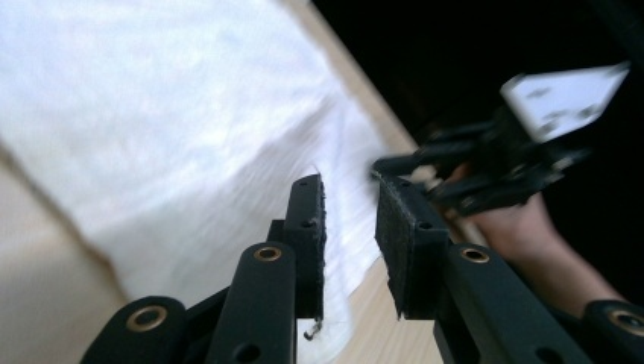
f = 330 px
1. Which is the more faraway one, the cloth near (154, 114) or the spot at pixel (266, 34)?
the spot at pixel (266, 34)
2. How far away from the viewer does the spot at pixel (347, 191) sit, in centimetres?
roughly 27.4 cm
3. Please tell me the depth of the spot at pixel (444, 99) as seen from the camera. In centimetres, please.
roughly 116.5 cm
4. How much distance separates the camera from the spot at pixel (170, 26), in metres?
roughly 0.233 m
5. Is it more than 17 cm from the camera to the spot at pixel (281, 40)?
yes
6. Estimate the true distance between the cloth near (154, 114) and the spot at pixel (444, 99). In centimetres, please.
roughly 114.4 cm
